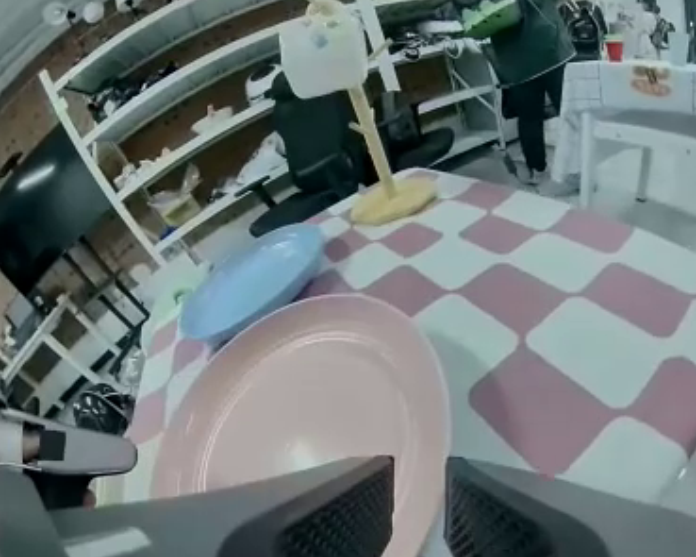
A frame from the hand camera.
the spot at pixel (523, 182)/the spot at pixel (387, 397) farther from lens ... spot at pixel (523, 182)
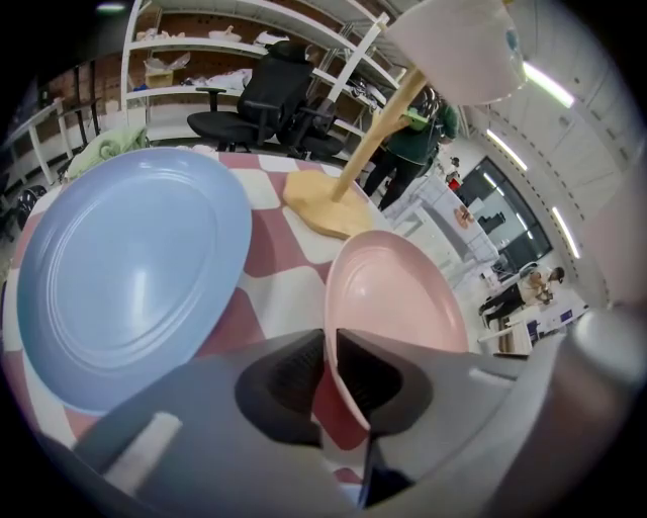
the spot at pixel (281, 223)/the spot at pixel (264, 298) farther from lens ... spot at pixel (281, 223)
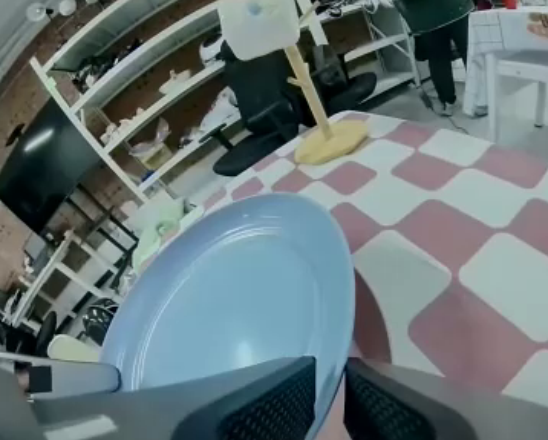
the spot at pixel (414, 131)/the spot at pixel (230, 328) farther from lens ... spot at pixel (414, 131)
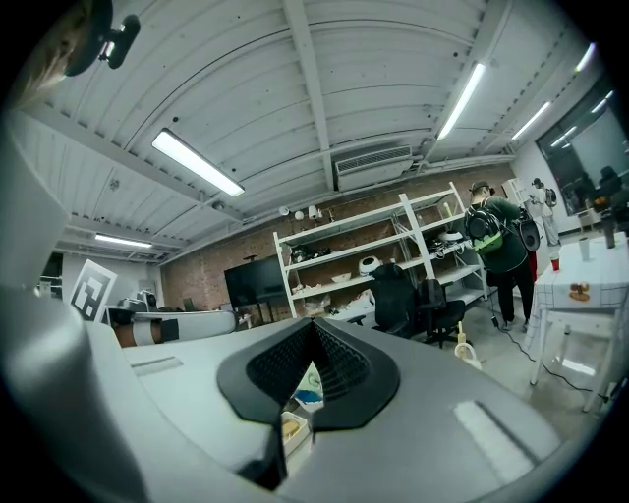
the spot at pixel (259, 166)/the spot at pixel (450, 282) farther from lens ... spot at pixel (259, 166)
